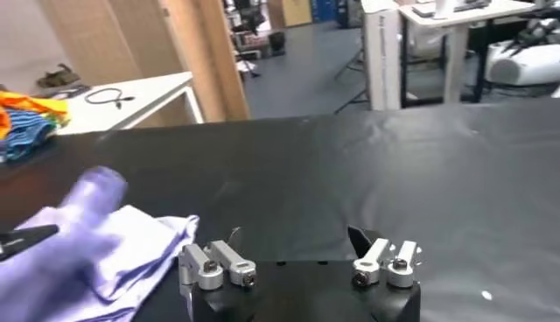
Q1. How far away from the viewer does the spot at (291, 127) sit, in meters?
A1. Approx. 0.567 m.

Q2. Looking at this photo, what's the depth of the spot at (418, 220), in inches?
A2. Approx. 12.3 in.

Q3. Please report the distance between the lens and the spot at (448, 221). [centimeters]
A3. Approx. 30.4 cm.

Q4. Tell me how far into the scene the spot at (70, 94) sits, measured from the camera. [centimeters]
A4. Approx. 133.5 cm.

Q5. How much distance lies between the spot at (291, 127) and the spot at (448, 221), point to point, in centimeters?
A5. Approx. 33.5 cm.

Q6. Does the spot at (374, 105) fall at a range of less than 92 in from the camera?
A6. Yep.

